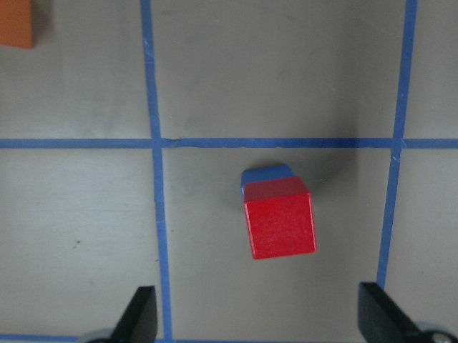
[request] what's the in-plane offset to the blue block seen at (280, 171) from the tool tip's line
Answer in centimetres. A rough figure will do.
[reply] 3 cm right; 4 cm up.
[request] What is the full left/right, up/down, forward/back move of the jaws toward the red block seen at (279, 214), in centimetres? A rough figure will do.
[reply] 2 cm right; 2 cm up; 9 cm forward.
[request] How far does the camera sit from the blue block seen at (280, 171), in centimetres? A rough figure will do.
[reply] About 31 cm.
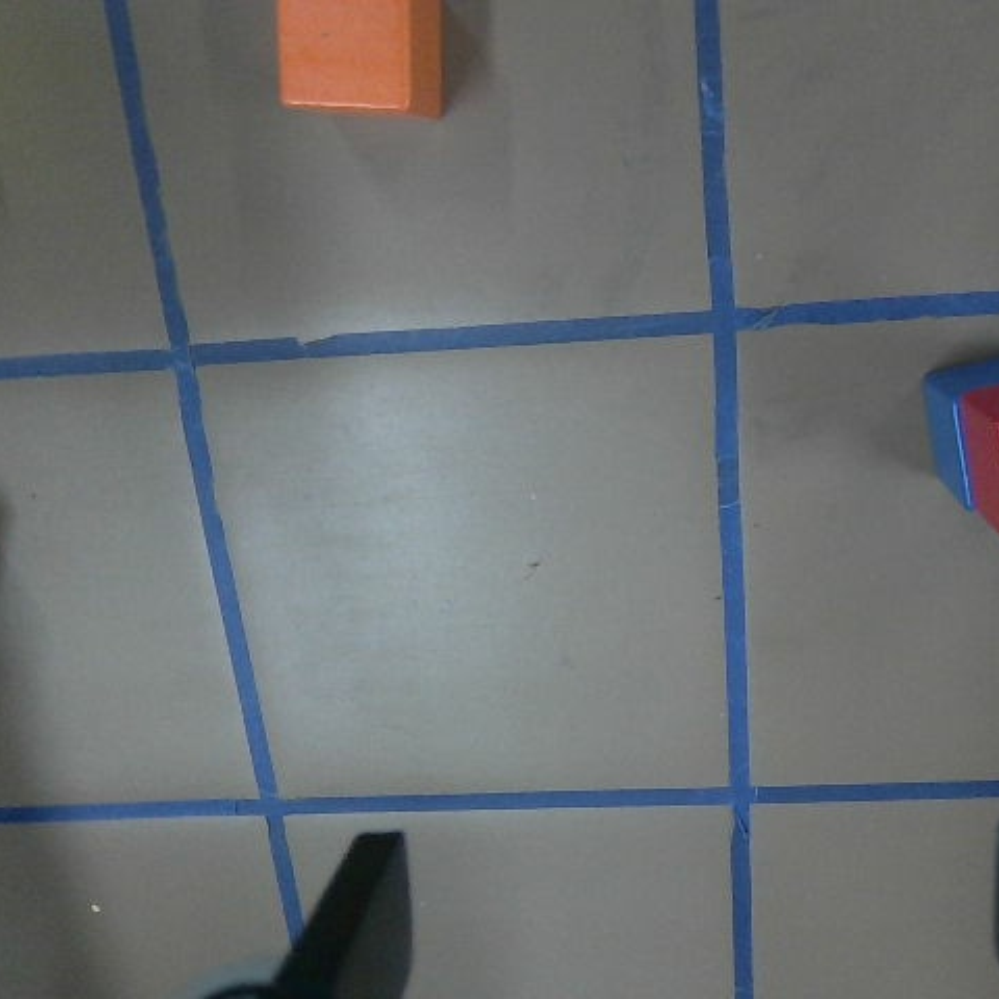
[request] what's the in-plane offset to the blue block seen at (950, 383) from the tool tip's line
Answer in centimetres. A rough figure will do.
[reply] 12 cm right; 8 cm up.
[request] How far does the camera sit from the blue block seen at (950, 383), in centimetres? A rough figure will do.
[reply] About 40 cm.
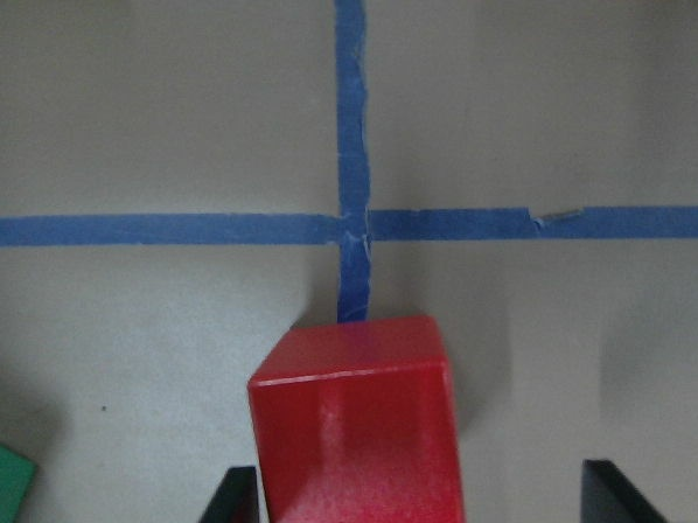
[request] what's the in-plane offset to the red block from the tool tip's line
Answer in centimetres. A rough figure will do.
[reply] 2 cm left; 3 cm up.
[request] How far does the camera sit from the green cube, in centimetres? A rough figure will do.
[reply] About 19 cm.
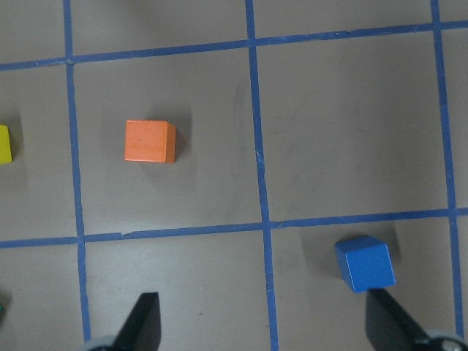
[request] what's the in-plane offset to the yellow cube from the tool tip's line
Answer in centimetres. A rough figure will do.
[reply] 31 cm left; 7 cm up.
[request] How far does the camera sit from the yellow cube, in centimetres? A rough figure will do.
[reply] About 44 cm.
